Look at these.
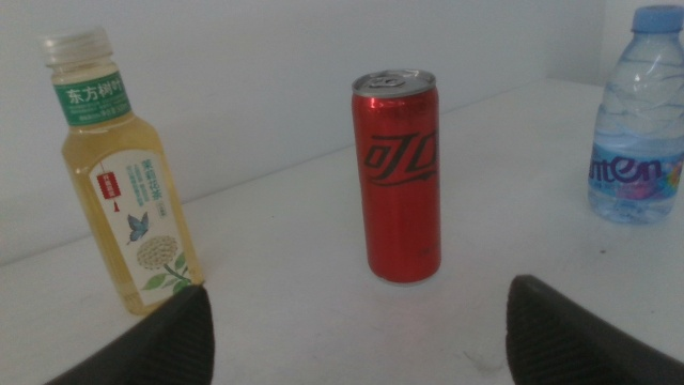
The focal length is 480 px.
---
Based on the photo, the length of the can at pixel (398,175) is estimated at 15.4 centimeters.
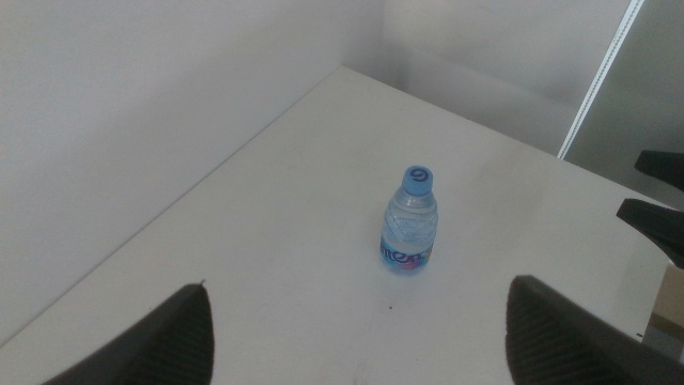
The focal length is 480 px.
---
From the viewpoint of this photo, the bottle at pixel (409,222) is 54.0 centimeters away.
